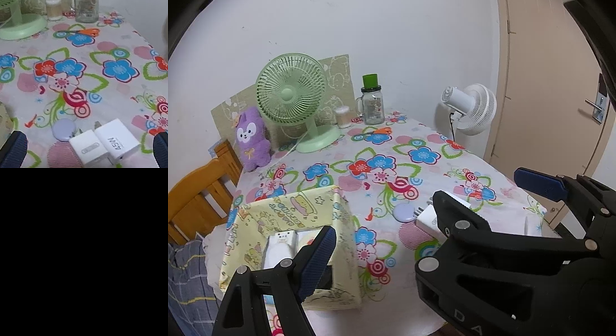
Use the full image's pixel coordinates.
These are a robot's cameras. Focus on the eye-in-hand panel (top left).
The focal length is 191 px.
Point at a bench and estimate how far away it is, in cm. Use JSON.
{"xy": [122, 51], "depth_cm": 47.5}
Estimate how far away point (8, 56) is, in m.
0.471
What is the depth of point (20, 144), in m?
0.100
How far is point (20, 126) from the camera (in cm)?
30.6
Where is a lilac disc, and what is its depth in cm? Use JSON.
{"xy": [64, 129], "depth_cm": 29.3}
